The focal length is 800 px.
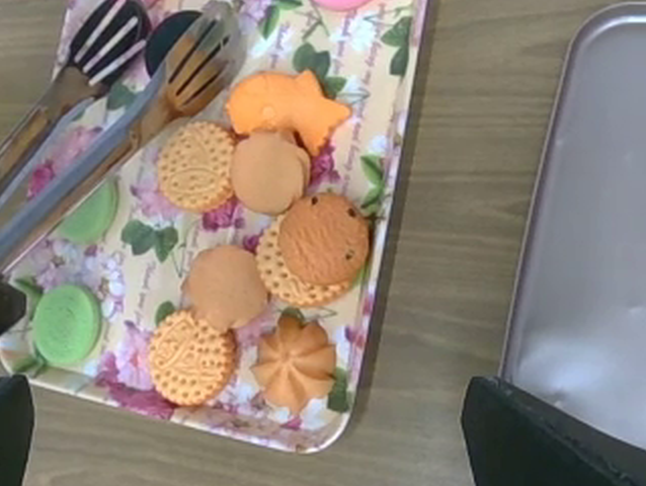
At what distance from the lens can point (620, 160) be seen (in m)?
0.34

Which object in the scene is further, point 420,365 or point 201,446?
point 201,446

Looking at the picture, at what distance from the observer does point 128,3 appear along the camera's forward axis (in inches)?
16.91

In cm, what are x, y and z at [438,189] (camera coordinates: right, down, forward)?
(5.2, -2.4, 37.3)

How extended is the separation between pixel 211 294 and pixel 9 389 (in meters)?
0.25

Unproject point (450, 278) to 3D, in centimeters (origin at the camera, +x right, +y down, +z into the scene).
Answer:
(5.7, 1.6, 36.3)

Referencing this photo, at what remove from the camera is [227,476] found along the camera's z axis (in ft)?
1.26

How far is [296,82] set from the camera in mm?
388

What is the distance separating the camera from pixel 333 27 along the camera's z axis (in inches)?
15.89

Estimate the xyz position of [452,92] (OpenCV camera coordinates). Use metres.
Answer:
(0.059, -0.070, 0.378)

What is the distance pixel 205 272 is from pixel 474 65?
0.518ft

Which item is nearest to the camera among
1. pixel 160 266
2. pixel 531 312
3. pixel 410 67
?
pixel 531 312

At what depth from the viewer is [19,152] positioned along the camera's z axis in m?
0.38

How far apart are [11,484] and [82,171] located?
245 mm

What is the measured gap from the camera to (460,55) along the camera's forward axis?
0.38m

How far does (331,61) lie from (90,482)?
0.832 ft

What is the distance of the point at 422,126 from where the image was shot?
0.38 m

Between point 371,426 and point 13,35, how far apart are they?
0.33m

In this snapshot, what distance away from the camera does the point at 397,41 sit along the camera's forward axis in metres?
0.39

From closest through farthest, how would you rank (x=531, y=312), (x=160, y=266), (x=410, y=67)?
(x=531, y=312) < (x=410, y=67) < (x=160, y=266)

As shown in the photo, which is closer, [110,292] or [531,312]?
[531,312]

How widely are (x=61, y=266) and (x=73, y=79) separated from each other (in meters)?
0.10
